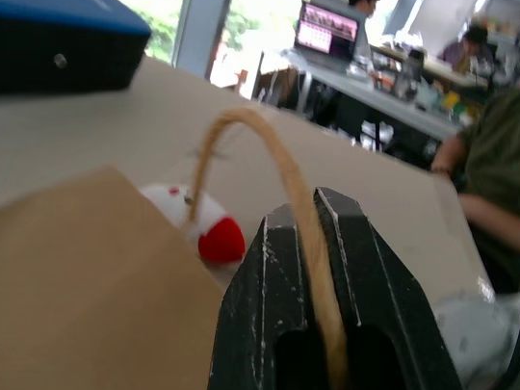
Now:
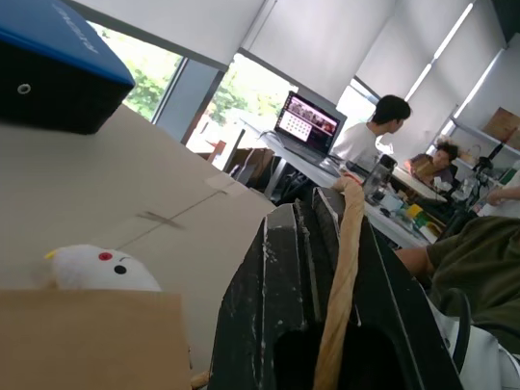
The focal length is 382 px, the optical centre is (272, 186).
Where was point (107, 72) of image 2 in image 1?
[125, 26]
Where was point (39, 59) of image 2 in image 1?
[65, 29]
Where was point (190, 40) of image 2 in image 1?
out of view
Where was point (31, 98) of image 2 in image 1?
[67, 68]
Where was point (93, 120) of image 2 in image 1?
[124, 75]
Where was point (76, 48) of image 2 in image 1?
[92, 10]
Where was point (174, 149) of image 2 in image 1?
[203, 87]
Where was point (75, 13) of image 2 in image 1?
out of view
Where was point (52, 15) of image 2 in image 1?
out of view
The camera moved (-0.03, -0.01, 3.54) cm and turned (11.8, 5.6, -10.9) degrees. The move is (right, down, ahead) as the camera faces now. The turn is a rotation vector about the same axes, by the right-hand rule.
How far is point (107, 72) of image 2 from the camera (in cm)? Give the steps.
Same point in image 1: (125, 26)
Lens distortion: small
With the camera's turn undone = (125, 26) rotated by (-11.8, -5.6, 10.9) degrees = (118, 81)
Disparity in x = 118 - 107 = 11 px
Pixels from centre = 118 - 272 = -154 px
Depth = (focal length * move right - pixels from centre * move ahead) / disparity = (382 * (-0.03) - (-154) * 3.54) / 11 = (-11.46 - (-545.16)) / 11 = 533.7 / 11 = 48.5 cm
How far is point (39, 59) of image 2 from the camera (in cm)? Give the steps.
Same point in image 1: (65, 29)
Lens distortion: small
With the camera's turn undone = (65, 29) rotated by (-11.8, -5.6, 10.9) degrees = (58, 71)
Disparity in x = 58 - 39 = 19 px
Pixels from centre = 58 - 272 = -214 px
Depth = (focal length * move right - pixels from centre * move ahead) / disparity = (382 * (-0.03) - (-214) * 3.54) / 19 = (-11.46 - (-757.56)) / 19 = 746.1 / 19 = 39.3 cm
